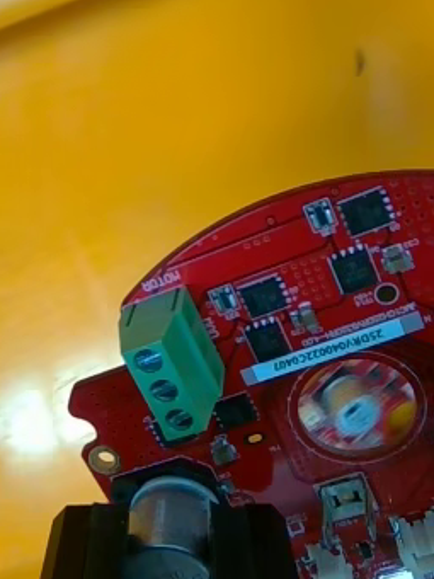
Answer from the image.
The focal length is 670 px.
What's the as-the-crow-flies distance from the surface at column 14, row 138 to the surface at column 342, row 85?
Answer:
Roughly 11 cm
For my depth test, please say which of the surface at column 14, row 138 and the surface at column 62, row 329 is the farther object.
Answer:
The surface at column 62, row 329
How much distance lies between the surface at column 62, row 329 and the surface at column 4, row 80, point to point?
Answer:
Roughly 10 cm
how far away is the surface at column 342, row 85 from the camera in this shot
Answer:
Roughly 21 cm
